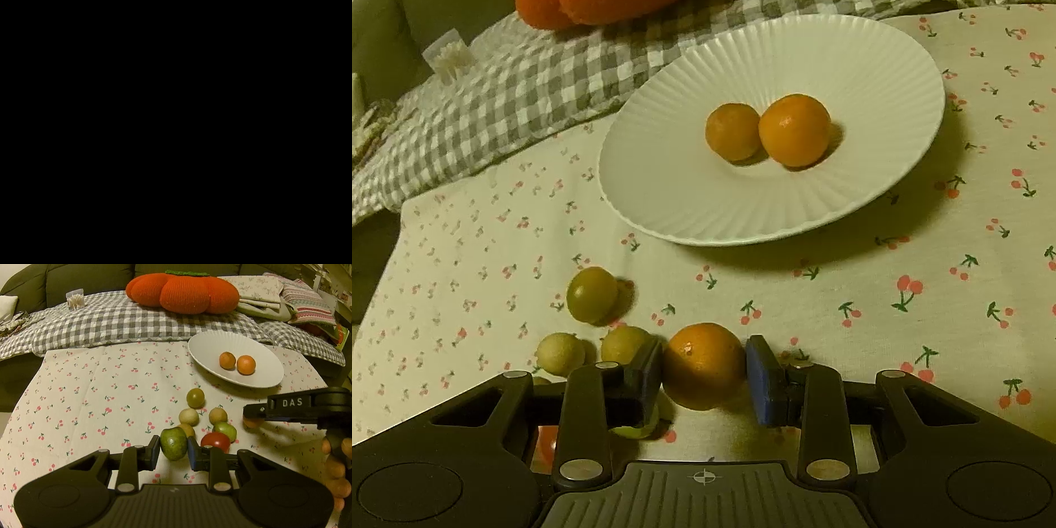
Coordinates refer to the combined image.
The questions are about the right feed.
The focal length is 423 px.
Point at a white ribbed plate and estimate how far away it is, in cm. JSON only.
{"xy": [819, 43], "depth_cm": 26.6}
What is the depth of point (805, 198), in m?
0.199
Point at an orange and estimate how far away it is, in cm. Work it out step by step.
Position in the image: (704, 367)
Edges: (705, 322), (705, 411)
Size in the image = 411 − 322 = 89 px
Real size ≈ 2.9 cm
Depth = focal length × real size / size in the image = 423 × 2.9 / 89 = 13.8 cm
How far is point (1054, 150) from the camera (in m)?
0.175
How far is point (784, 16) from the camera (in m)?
0.283
